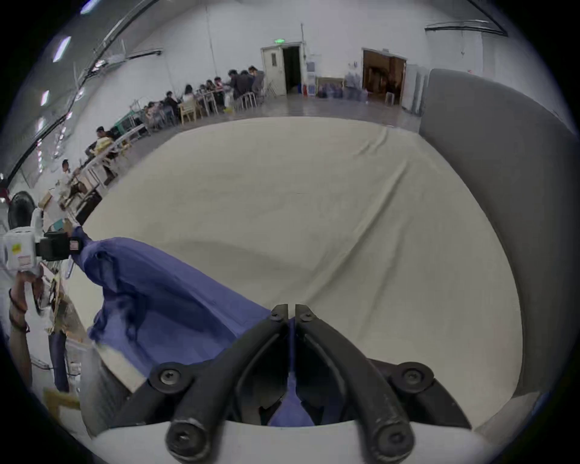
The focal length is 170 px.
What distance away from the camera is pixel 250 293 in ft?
0.949

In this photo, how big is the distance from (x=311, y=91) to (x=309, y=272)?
21.644 ft

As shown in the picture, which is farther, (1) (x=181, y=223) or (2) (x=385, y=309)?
(1) (x=181, y=223)

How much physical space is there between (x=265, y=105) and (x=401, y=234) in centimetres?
515.6

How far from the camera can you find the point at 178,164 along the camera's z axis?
27.43 inches

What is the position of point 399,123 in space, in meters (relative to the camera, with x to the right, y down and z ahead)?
(2.479, -2.459, 2.841)

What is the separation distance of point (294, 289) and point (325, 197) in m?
0.256

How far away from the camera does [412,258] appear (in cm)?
30.2

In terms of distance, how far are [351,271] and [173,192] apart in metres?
0.632

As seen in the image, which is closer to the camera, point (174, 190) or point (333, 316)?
point (333, 316)

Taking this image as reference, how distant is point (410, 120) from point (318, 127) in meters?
4.430

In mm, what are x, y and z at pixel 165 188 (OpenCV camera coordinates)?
(-499, -177, 561)

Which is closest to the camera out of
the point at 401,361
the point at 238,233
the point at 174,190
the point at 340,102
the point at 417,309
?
the point at 401,361

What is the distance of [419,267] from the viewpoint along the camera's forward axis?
286 millimetres

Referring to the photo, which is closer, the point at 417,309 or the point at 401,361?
the point at 401,361

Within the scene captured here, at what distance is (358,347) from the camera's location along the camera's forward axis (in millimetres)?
215

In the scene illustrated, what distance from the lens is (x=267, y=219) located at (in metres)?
0.400

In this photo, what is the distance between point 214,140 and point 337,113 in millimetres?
3358

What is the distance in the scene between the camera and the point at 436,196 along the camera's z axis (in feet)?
1.376

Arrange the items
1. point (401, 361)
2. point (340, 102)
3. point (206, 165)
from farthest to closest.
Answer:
point (340, 102)
point (206, 165)
point (401, 361)

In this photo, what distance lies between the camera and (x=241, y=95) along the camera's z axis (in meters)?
3.367

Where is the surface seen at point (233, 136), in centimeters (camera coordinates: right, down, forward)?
(-31.4, -52.4, 82.2)

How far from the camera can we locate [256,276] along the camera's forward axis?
12.21 inches
